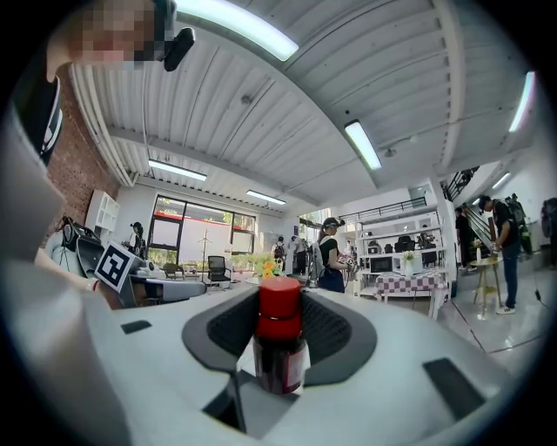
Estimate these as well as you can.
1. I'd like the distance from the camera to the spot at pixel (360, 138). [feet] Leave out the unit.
4.7
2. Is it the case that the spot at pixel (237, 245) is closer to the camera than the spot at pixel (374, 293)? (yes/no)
No
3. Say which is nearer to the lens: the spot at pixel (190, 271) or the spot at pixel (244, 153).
spot at pixel (244, 153)
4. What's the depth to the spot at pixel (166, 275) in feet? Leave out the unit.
8.1
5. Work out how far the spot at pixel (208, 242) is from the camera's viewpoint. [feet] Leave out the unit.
13.1
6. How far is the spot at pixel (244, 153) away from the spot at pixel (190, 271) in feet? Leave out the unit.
11.9
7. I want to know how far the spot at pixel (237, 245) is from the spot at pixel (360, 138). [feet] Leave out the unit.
14.9
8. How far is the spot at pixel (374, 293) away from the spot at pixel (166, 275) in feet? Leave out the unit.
13.6
